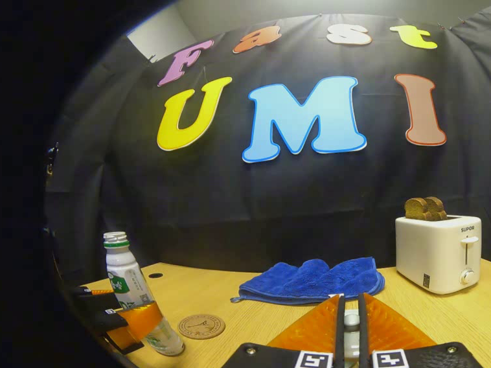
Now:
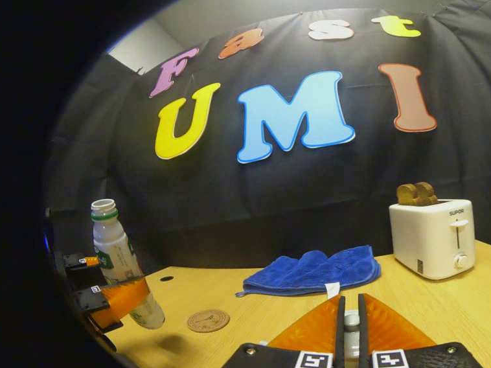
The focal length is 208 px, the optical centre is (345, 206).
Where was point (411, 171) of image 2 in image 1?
[417, 184]
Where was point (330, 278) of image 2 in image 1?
[333, 289]
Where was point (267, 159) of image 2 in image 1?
[274, 160]
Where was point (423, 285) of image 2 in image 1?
[428, 299]
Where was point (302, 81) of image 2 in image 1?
[317, 84]
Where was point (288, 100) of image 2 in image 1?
[301, 101]
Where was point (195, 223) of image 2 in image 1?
[191, 220]
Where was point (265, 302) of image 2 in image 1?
[263, 310]
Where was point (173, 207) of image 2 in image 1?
[170, 201]
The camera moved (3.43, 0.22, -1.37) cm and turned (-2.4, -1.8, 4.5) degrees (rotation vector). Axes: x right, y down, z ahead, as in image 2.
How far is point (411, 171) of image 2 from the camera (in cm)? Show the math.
Match in image 1: (417, 184)
Lens distortion: too large to triangulate
Depth by eye ~ 63.5 cm
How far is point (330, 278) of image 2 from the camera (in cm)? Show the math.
Match in image 1: (333, 289)
Lens distortion: too large to triangulate
Depth by eye ~ 41.5 cm
